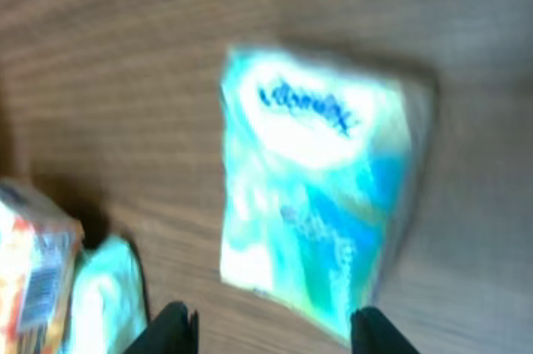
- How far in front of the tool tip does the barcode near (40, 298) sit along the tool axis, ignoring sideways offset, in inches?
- about 3 in
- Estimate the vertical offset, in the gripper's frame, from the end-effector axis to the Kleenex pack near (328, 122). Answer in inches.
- up by 1 in
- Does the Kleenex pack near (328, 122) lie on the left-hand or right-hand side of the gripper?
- right
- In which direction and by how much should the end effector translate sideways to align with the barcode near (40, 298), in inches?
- left by 4 in
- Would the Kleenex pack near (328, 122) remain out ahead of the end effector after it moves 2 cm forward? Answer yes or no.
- yes
